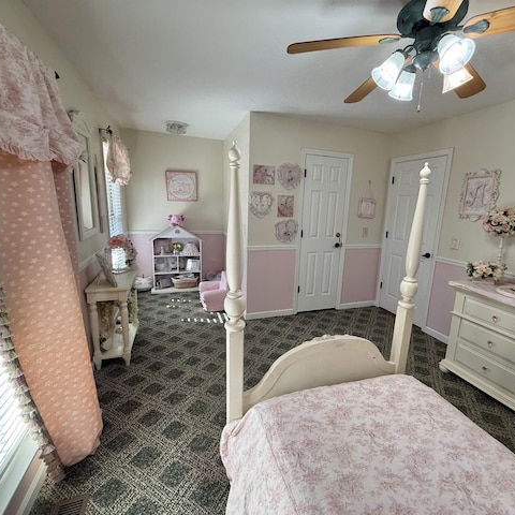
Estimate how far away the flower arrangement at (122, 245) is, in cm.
257.8
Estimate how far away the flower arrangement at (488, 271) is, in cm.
224.8
